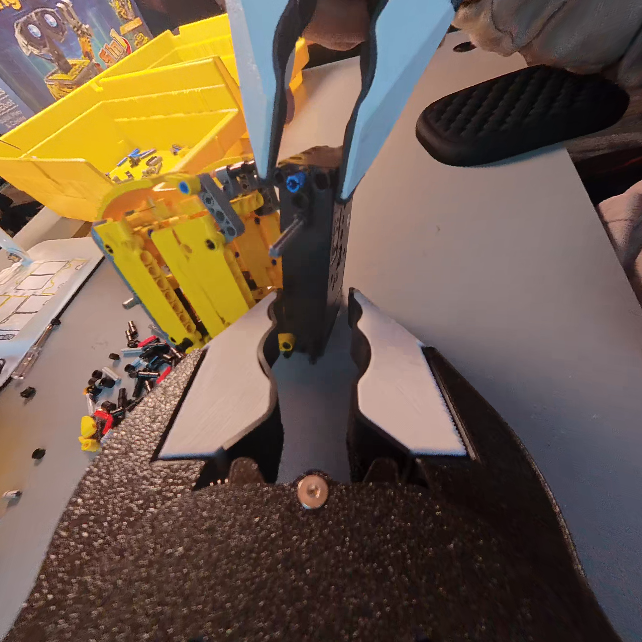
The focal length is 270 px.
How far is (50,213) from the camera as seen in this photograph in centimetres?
45.6

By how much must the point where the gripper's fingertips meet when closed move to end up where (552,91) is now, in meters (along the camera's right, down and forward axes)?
(0.234, -0.218, 0.119)

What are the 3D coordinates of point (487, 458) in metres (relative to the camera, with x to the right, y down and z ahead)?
(0.038, 0.032, 0.062)

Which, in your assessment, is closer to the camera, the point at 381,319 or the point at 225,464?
the point at 225,464

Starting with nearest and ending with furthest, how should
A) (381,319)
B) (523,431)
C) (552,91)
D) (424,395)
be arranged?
(424,395) → (381,319) → (523,431) → (552,91)

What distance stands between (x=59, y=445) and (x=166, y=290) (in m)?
0.189

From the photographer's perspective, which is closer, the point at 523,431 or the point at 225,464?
the point at 225,464

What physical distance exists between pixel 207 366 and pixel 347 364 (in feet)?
0.401

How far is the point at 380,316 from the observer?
11.3cm

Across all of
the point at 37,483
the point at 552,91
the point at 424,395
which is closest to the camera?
the point at 424,395

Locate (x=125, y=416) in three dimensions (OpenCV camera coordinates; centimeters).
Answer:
(-15.4, 7.5, 21.2)

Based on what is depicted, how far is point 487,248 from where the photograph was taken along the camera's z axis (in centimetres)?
21.7

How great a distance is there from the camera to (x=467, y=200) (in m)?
0.250

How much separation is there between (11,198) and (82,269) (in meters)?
2.779

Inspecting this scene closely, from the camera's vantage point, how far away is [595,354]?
0.160 metres

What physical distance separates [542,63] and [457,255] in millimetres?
232

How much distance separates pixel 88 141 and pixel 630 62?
68.4 cm

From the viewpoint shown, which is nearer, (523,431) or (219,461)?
(219,461)

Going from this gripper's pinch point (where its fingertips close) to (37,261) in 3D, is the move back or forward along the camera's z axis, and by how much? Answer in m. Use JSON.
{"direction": "forward", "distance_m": 0.206}

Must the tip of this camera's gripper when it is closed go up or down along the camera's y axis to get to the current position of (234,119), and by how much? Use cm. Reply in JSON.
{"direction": "up", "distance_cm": 25.3}

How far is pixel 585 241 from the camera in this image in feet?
0.654

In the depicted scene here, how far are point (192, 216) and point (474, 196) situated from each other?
0.249 meters

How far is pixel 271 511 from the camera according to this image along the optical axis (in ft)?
0.161

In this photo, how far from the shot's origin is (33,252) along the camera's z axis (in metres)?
0.389

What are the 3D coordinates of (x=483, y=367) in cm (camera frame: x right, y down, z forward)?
(10.3, 3.0, 17.1)

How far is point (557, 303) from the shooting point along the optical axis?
0.594 ft

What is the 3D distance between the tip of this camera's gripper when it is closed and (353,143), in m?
0.076
